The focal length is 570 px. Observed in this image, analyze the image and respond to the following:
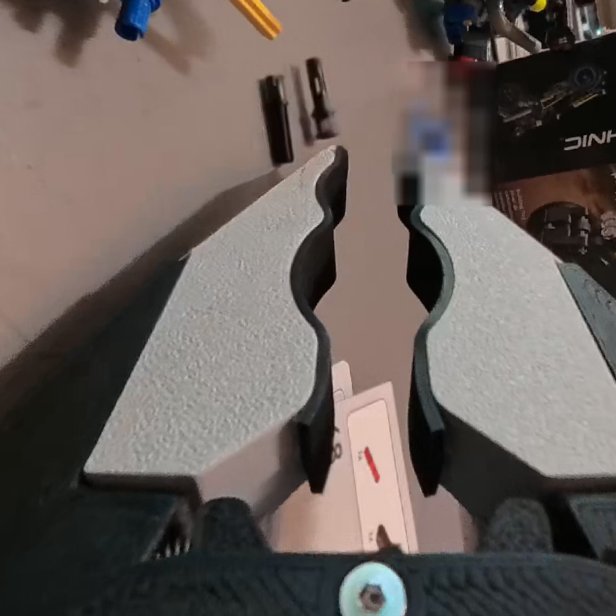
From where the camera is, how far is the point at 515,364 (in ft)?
0.250

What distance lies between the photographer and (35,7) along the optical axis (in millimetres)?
96

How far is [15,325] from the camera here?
0.095 m

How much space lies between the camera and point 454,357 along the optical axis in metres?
0.078

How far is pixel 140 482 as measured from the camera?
70mm

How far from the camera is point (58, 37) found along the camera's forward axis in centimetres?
9.9

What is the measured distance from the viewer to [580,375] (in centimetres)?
7.4

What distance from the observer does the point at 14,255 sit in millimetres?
94
